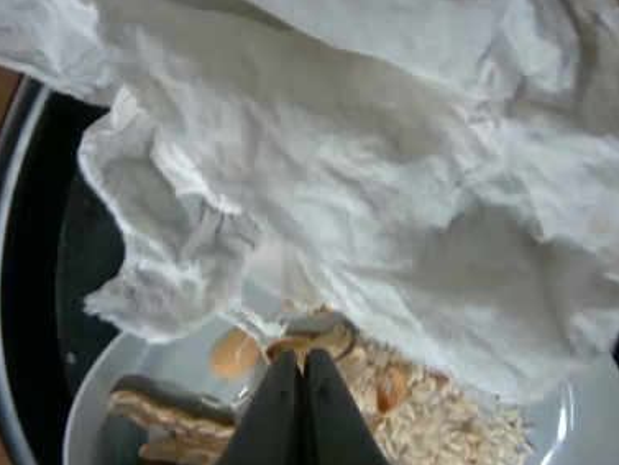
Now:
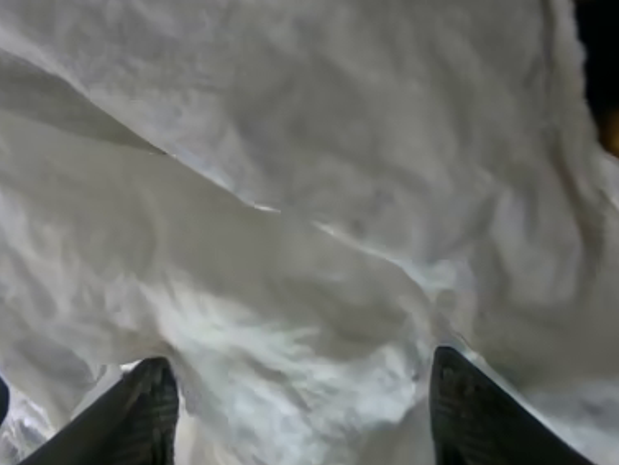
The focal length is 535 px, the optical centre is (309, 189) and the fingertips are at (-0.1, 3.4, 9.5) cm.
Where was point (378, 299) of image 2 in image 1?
[424, 123]
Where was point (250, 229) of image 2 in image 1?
[326, 74]
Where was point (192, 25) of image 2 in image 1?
out of view
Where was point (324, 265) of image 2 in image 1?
[382, 94]
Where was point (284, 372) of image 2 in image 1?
[356, 178]
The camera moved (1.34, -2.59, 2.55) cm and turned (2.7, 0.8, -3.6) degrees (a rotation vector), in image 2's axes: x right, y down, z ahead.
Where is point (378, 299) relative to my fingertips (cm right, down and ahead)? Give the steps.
Match in image 1: (424, 123)
Lens distortion: small
With the camera's turn undone = (424, 123) rotated by (-2.7, -0.8, 3.6) degrees = (419, 156)
Parallax in y = 156 − 299 = -143 px
Pixels from centre = 156 − 189 = -33 px
Depth = (focal length × move down − pixels from centre × move ahead) / parallax = (535 × (-2.59) − (-33) × 2.55) / (-143) = (-1385.65 − (-84.15)) / (-143) = -1301.5 / (-143) = 9.1 cm
Right of the camera = (x − centre x) × depth / focal length = (378 − 309) × 9.1 / 535 = 1.2 cm
Down from the camera = (y − centre y) × depth / focal length = (299 − 189) × 9.1 / 535 = 1.9 cm
Offset = (right, down, depth) − fingertips = (1.2, 1.9, 9.1) − (-0.1, 3.4, 9.5) = (1.3, -1.5, -0.4) cm
If I closed now, would that point be between the fingertips? maybe
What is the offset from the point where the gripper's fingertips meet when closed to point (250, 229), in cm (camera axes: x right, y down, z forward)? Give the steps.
Match in image 1: (326, 74)
Lens distortion: small
With the camera's turn undone = (326, 74) rotated by (-2.7, -0.8, 3.6) degrees = (325, 101)
Parallax in y = 101 − 229 = -128 px
Pixels from centre = 101 − 189 = -88 px
Depth = (focal length × move down − pixels from centre × move ahead) / parallax = (535 × (-2.59) − (-88) × 2.55) / (-128) = (-1385.65 − (-224.4)) / (-128) = -1161.25 / (-128) = 9.1 cm
Right of the camera = (x − centre x) × depth / focal length = (250 − 309) × 9.1 / 535 = -1.0 cm
Down from the camera = (y − centre y) × depth / focal length = (229 − 189) × 9.1 / 535 = 0.7 cm
Offset = (right, down, depth) − fingertips = (-1.0, 0.7, 9.1) − (-0.1, 3.4, 9.5) = (-0.9, -2.7, -0.4) cm
If I closed now, would that point be between the fingertips? no
